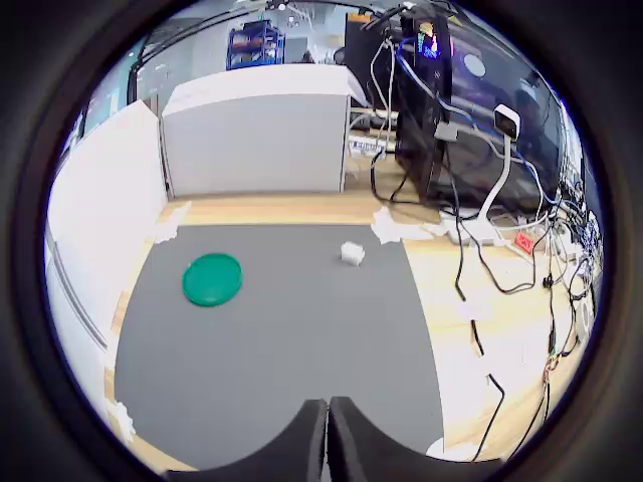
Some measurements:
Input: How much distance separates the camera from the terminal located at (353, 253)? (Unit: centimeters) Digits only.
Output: 36.1
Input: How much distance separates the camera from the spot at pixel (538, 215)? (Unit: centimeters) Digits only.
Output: 48.1
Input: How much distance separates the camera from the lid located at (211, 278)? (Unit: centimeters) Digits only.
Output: 33.5
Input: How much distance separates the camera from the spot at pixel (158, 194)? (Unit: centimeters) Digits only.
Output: 43.0
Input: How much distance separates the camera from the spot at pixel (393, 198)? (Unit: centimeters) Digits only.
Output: 49.6
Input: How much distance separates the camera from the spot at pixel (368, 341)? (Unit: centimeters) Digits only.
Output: 28.2
